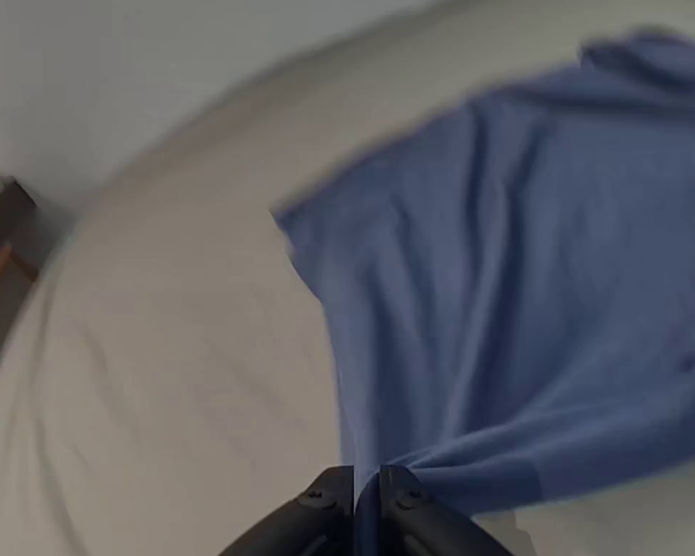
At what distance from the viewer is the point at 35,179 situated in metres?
1.175

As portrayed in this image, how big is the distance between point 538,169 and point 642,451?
0.843 feet

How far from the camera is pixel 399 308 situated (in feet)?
0.868

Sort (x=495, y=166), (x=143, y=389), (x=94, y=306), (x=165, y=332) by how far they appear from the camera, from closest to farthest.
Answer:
1. (x=495, y=166)
2. (x=143, y=389)
3. (x=165, y=332)
4. (x=94, y=306)

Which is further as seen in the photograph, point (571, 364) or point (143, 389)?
point (143, 389)

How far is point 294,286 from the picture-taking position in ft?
1.224

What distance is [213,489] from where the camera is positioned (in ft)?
0.843

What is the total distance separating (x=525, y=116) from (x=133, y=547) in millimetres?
530

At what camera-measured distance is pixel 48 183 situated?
3.933ft

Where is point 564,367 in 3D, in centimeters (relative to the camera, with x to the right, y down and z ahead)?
(11.4, 4.7, 19.2)

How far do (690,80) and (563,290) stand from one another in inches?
12.52

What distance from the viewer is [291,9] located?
102.2 cm

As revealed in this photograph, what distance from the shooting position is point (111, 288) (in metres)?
0.578

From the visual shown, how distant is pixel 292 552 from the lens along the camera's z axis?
0.066 m

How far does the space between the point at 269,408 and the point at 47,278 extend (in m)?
0.860

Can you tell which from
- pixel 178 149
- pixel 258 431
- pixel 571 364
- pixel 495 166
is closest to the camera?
pixel 571 364

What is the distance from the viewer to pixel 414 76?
0.635 metres

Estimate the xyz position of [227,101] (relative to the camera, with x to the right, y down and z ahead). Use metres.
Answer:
(-0.362, -0.529, 1.125)

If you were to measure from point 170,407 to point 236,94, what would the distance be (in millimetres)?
1062

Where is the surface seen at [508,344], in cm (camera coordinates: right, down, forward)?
(9.1, 3.7, 21.8)

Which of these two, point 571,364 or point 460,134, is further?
point 460,134

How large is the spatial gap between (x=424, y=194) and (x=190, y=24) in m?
1.071

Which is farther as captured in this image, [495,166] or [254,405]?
[495,166]
